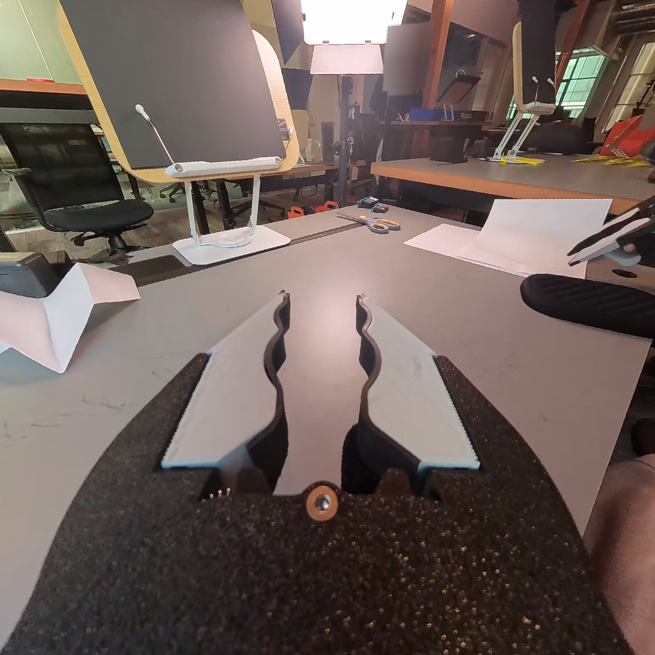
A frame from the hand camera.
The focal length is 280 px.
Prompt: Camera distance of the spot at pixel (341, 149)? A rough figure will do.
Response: 82 centimeters

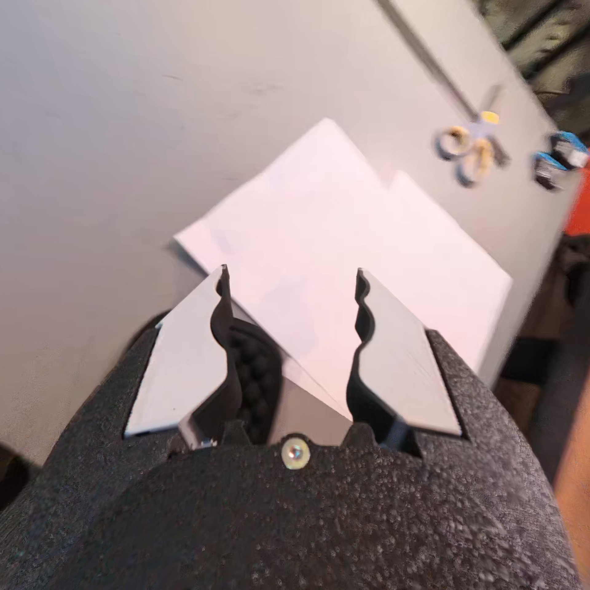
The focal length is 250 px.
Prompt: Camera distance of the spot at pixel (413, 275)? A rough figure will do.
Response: 29 centimeters

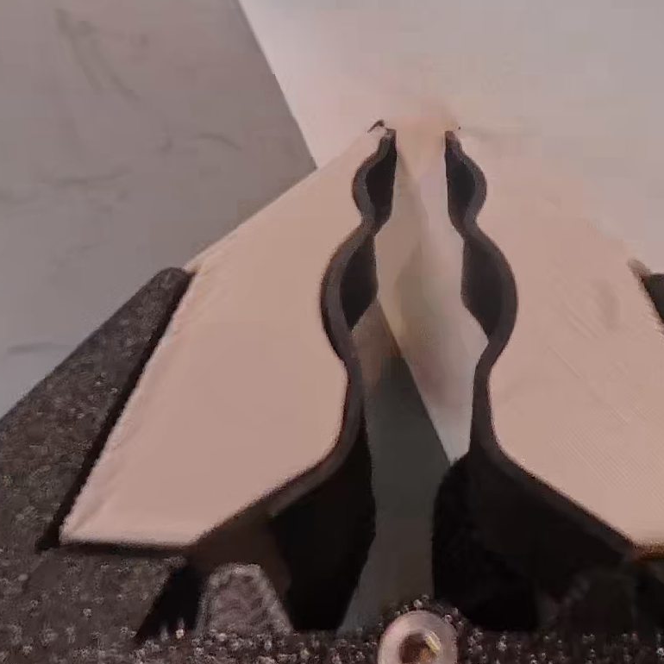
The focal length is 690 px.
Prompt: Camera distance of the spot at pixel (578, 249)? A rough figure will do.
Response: 10 centimeters

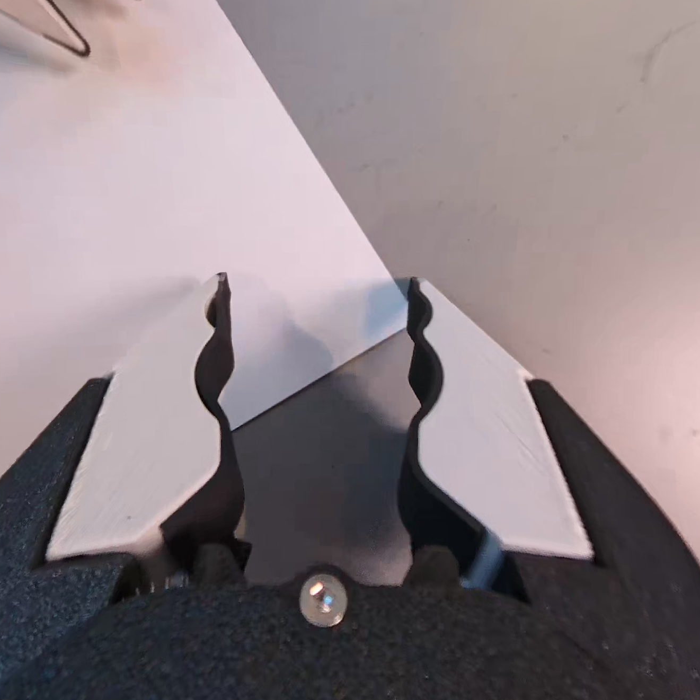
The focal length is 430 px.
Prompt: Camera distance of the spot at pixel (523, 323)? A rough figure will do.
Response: 15 centimeters

